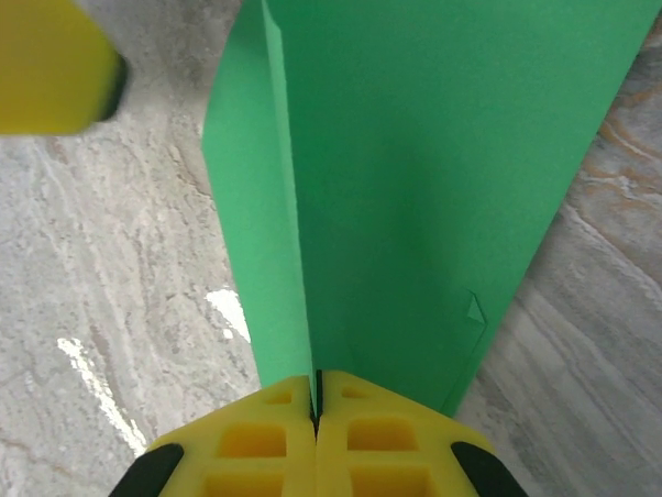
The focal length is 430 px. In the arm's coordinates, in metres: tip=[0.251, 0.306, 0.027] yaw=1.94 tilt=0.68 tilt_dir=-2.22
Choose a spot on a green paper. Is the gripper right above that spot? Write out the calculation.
Green paper: pixel (420, 167)
Spot straight below the gripper: (337, 383)
Gap right in the image ≈ 0.023 m
Gap up in the image ≈ 0.050 m
Image right, in the arm's axes = (cos(yaw), sin(yaw)) = (cos(1.94), sin(1.94)) = (-0.361, 0.933)
Image up, in the arm's axes = (-sin(yaw), cos(yaw)) = (-0.933, -0.361)
Move = gap right * image right + gap up * image up = 0.023 * (-0.361, 0.933) + 0.050 * (-0.933, -0.361) = (-0.055, 0.003) m
Goal = tip + move = (0.251, 0.306) + (-0.055, 0.003) = (0.196, 0.309) m
Length of the move = sqrt((-0.055)^2 + 0.003^2) = 0.055 m
Lined up (within 0.02 m)? 0.055 >= 0.02, so no
